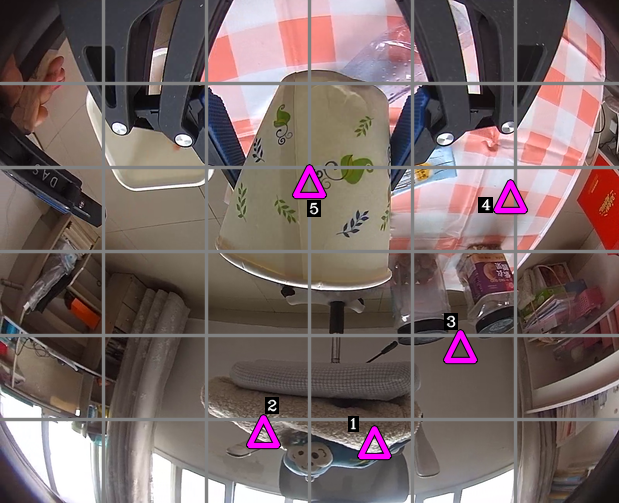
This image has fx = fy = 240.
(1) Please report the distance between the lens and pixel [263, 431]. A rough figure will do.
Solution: 43 centimeters.
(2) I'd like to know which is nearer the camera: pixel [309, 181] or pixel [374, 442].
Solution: Pixel [309, 181].
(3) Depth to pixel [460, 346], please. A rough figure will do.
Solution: 102 centimeters.
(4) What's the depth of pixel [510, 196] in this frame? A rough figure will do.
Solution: 30 centimeters.
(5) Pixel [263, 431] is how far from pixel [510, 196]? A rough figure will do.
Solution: 70 centimeters.
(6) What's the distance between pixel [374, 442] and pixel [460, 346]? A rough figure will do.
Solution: 94 centimeters.
